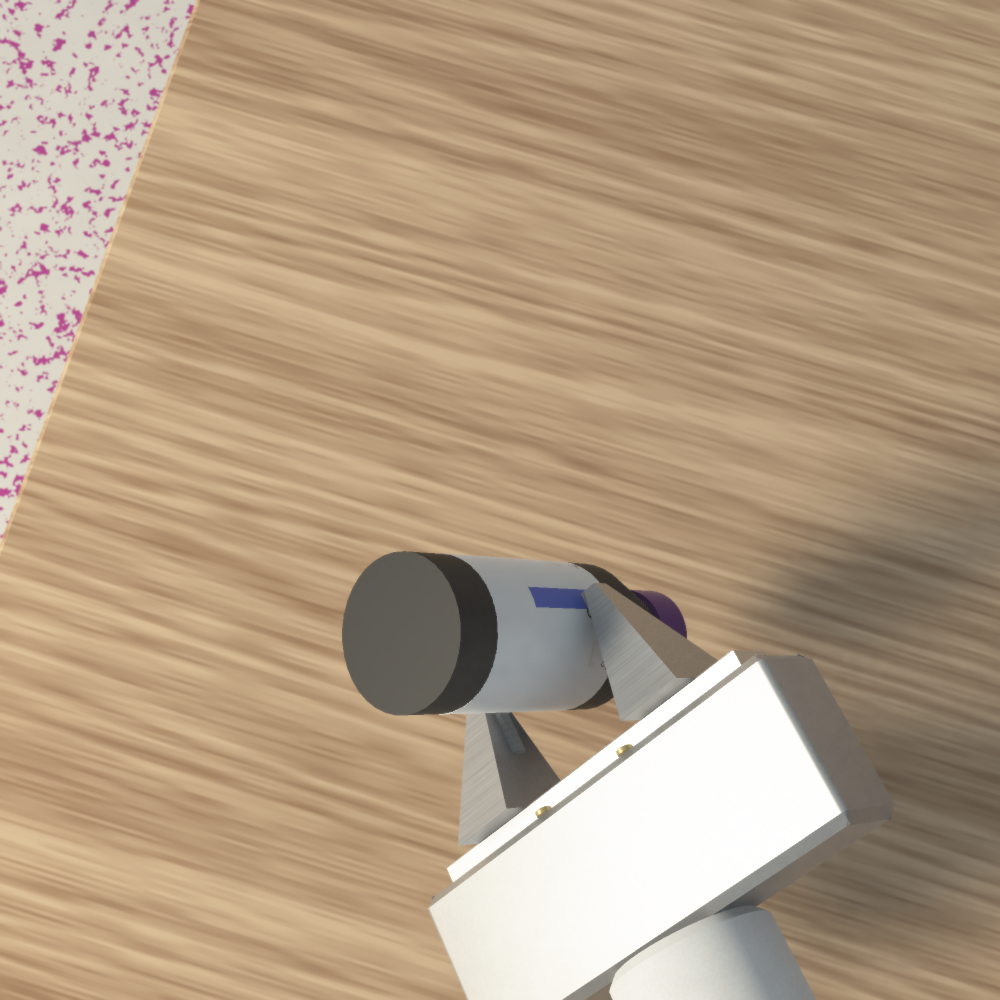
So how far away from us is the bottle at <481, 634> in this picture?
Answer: Its depth is about 469 millimeters.
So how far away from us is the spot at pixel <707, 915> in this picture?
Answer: Its depth is about 461 millimeters.
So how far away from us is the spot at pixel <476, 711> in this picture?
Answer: Its depth is about 490 millimeters.
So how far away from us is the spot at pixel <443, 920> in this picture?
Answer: Its depth is about 518 millimeters.
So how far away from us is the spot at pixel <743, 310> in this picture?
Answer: Its depth is about 625 millimeters.
